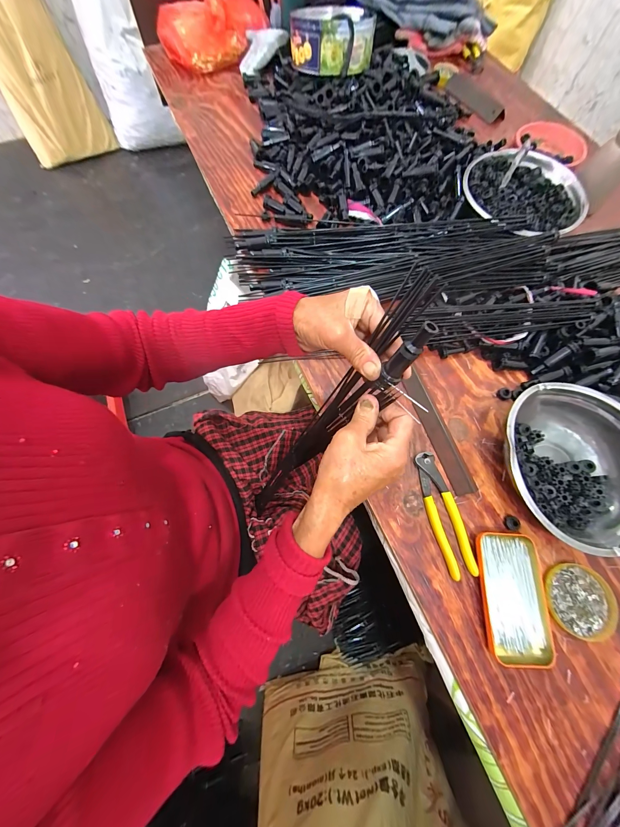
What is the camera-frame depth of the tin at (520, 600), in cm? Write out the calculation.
Opposite edges: (504, 533), (524, 667)
Real span parallel to the image plane ≈ 17.3 cm
Span in pixels = √((524 - 504)² + (667 - 533)²) = 135 px
Focal length ≈ 280 px
Distance from the camera = focal length · real span / span in pixels = 280 · 17.3 / 135 = 35.9 cm
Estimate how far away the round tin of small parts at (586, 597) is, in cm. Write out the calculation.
Opposite edges: (580, 564), (580, 640)
Real span parallel to the image plane ≈ 9.7 cm
Span in pixels = 640 - 564 = 76 px
Distance from the camera = focal length · real span / span in pixels = 280 · 9.7 / 76 = 35.7 cm
